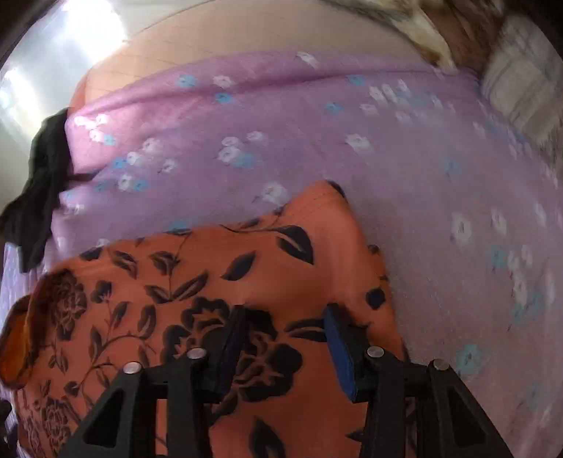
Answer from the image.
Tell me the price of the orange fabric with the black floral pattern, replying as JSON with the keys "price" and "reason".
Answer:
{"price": null, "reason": "The photo doesn't show what the fabric costs, so I can't tell."}
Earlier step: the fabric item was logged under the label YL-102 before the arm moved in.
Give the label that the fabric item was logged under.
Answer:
YL-102
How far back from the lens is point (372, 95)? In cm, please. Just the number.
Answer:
26.7
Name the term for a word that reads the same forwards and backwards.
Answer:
A palindrome
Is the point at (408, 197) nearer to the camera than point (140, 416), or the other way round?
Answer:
point (140, 416)
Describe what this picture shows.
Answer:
A black gripper is held over an orange fabric item with a black floral pattern, which lies on a purple cloth with small white and blue flowers.
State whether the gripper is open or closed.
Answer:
Open
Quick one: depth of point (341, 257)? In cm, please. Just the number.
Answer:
11.2
